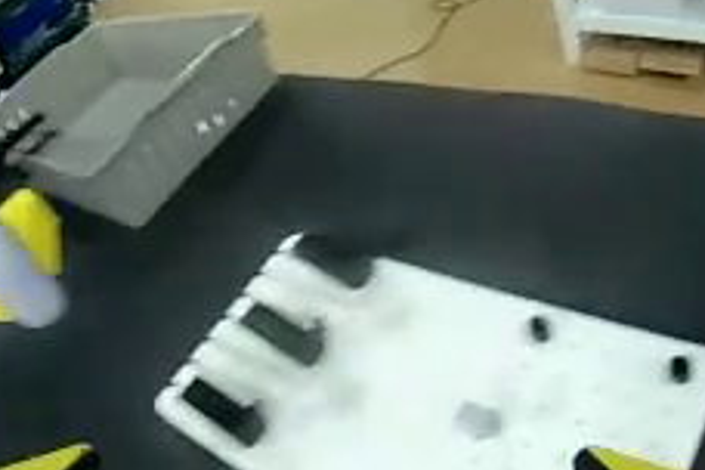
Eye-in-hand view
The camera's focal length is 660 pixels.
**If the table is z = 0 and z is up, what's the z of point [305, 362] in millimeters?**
Approx. 15 mm

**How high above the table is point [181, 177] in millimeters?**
Approx. 0 mm

